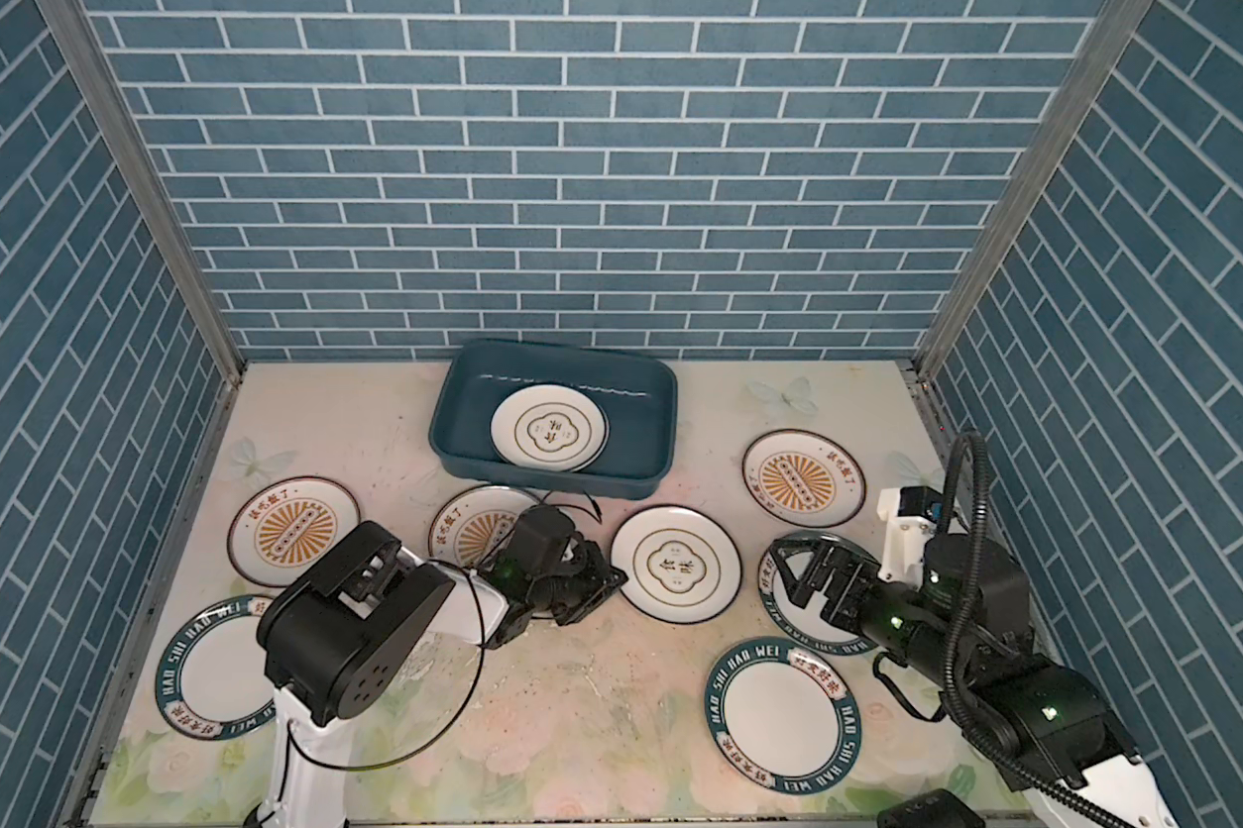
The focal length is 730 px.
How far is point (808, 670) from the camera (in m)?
0.90
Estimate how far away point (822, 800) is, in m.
0.81
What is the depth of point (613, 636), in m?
0.94
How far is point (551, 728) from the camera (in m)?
0.86
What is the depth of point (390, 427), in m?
1.17
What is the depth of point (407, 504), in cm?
106.7
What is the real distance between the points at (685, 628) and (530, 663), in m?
0.20
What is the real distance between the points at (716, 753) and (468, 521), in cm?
44.0
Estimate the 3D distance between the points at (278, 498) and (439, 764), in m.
0.45
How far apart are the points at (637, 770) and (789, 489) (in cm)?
46.4
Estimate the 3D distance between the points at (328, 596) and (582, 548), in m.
0.40
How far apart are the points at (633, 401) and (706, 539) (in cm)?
27.0
